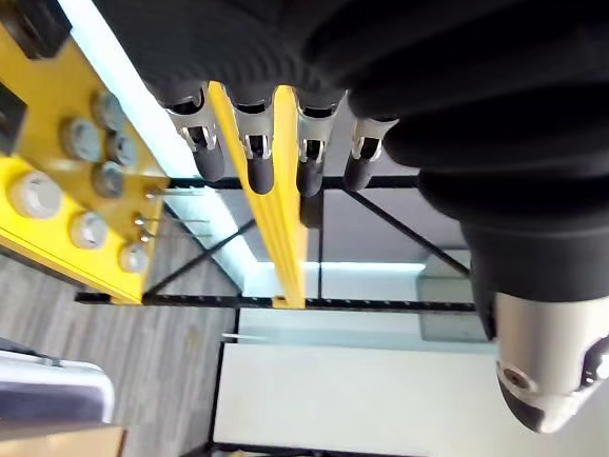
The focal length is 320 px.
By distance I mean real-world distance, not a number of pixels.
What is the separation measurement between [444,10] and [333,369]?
226.0cm

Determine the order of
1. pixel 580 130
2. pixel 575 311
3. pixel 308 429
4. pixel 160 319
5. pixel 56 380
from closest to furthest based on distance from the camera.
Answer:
pixel 580 130 → pixel 575 311 → pixel 56 380 → pixel 160 319 → pixel 308 429

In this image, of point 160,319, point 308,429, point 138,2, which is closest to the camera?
point 138,2

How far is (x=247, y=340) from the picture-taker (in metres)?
2.246

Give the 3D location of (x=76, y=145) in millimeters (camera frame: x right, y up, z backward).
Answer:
(-473, 172, -701)

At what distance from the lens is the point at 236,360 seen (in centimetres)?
219.8

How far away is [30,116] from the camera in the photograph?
601 millimetres

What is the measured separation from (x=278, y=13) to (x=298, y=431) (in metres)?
2.296

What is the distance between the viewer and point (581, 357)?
4.25 inches

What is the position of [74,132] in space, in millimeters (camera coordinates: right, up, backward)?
(-473, 198, -695)

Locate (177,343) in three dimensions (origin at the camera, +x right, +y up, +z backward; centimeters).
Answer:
(-61.4, -56.4, -158.8)

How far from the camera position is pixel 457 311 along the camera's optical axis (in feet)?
2.918

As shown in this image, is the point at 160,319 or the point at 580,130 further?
the point at 160,319

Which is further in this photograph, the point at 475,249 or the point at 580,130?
the point at 475,249

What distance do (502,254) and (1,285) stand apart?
1030 mm

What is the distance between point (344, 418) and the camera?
195.1cm

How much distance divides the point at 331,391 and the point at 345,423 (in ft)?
0.649

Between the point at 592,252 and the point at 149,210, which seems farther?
the point at 149,210

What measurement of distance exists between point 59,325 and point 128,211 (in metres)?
0.386

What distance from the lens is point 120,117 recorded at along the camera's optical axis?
0.827m

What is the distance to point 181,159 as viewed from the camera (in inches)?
45.59

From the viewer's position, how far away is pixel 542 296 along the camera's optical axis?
0.093 metres

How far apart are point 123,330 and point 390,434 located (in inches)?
63.68
